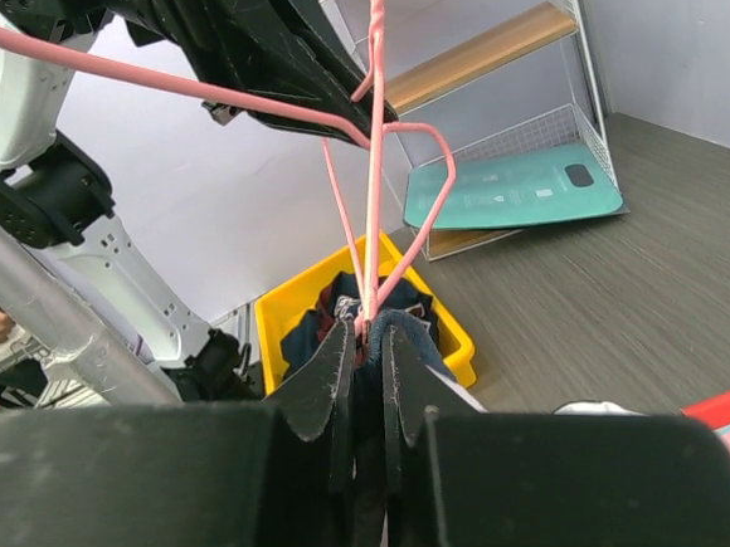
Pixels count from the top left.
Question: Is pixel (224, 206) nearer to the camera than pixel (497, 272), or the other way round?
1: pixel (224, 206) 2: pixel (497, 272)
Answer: 2

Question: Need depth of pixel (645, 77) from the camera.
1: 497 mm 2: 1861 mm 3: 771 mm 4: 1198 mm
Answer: 3

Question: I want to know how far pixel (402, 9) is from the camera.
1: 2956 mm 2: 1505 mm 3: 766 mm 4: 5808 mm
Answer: 3

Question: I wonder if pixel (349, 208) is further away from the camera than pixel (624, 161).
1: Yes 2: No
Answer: 1

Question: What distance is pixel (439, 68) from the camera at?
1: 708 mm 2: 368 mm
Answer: 1

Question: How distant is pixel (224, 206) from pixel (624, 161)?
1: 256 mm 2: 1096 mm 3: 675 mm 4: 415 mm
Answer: 3

